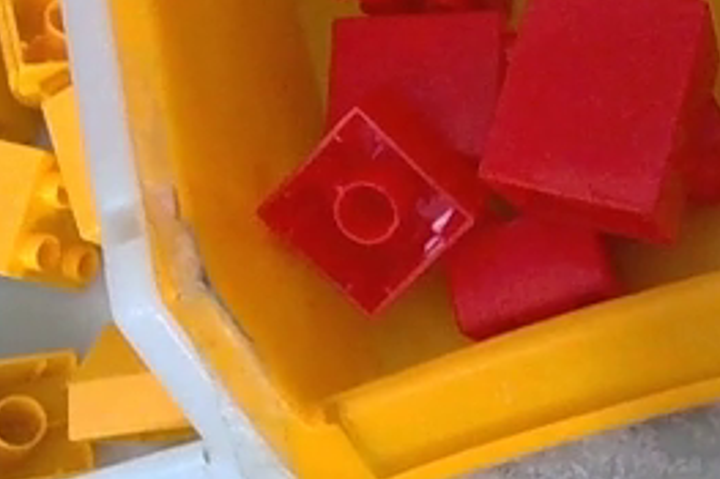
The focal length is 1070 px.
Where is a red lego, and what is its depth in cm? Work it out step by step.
Position in the image: (384, 195)
Edge pixels: (318, 268), (439, 138)
Size in the image = √((439 - 318)² + (268 - 138)²) = 178 px
True size ≈ 3.5 cm
Distance from the camera = focal length × true size / size in the image = 1070 × 3.5 / 178 = 21.0 cm
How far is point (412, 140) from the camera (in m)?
0.21
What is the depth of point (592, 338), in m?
0.20
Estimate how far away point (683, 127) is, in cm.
18.4
